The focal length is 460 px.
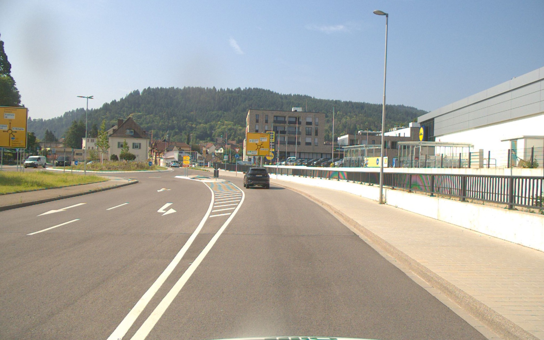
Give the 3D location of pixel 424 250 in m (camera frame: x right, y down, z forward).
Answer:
(2.67, 1.43, 8.28)

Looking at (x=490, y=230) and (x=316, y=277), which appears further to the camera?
(x=490, y=230)

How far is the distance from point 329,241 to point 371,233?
1206 mm

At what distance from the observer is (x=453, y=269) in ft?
21.8

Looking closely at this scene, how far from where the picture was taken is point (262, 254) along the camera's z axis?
8.24m

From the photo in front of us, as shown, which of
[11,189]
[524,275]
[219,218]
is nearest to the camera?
[524,275]

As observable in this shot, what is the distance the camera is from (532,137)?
90.2 feet

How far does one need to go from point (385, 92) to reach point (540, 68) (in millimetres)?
18136

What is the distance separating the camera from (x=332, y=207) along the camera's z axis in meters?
17.4

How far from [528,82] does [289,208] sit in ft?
80.5

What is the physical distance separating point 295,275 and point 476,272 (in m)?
2.60

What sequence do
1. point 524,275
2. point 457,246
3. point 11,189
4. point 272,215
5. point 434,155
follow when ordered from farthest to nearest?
point 434,155 > point 11,189 > point 272,215 > point 457,246 > point 524,275

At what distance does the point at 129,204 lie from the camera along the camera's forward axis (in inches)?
737

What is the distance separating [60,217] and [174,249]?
280 inches

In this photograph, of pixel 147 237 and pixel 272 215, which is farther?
pixel 272 215

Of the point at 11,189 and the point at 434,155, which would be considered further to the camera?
the point at 434,155

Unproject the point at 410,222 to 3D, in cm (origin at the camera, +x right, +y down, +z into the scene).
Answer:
(368, 145, 1259)

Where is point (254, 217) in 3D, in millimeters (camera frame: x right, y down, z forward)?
(-715, 1515, 14524)

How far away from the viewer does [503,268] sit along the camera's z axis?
680cm

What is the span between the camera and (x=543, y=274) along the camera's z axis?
21.0 feet

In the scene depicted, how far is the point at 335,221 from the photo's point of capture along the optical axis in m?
13.7

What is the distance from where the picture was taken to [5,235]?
10.2 meters

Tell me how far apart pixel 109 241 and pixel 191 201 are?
1109 centimetres
